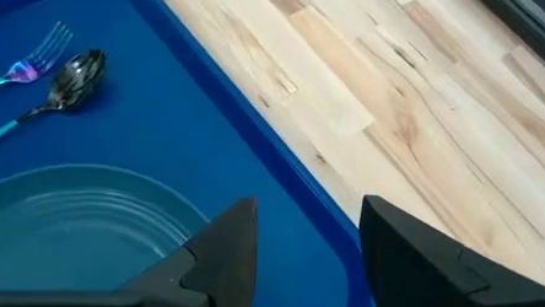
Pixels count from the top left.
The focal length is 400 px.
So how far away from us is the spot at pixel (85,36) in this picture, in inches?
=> In camera coordinates, the spot at pixel (85,36) has a depth of 15.2 in.
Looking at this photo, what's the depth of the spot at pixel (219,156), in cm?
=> Relative to the camera, the spot at pixel (219,156) sits at a depth of 35.6 cm.
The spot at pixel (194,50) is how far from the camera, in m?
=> Along the camera's viewing axis, the spot at pixel (194,50) is 0.374 m out.
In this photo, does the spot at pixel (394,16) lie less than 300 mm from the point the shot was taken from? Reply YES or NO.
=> NO
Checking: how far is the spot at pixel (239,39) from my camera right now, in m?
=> Looking through the camera, the spot at pixel (239,39) is about 0.410 m away.
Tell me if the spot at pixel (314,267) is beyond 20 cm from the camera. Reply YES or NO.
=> YES
